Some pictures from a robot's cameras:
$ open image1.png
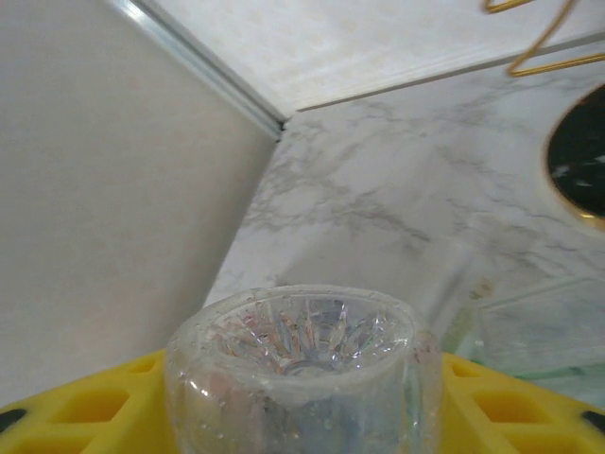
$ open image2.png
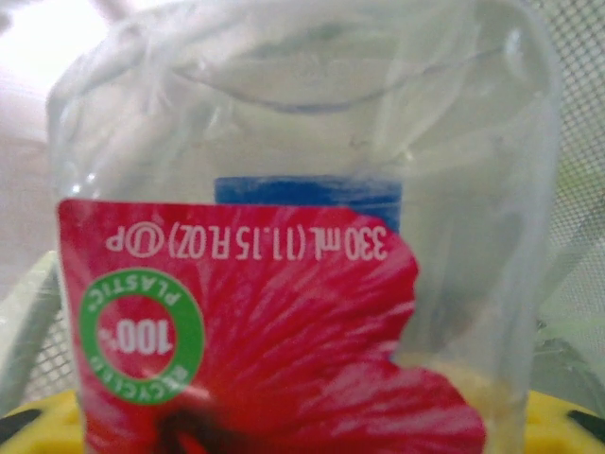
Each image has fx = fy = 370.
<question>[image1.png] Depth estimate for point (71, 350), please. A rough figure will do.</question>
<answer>594 millimeters</answer>
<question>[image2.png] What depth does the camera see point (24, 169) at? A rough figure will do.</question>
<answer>248 millimeters</answer>
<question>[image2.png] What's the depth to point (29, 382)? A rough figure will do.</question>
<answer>107 millimeters</answer>
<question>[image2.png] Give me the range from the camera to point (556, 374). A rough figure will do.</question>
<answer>287 millimeters</answer>
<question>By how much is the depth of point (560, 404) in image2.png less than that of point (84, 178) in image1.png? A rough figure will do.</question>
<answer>525 millimeters</answer>
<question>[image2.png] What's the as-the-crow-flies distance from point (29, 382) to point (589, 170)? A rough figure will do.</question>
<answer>222 millimeters</answer>
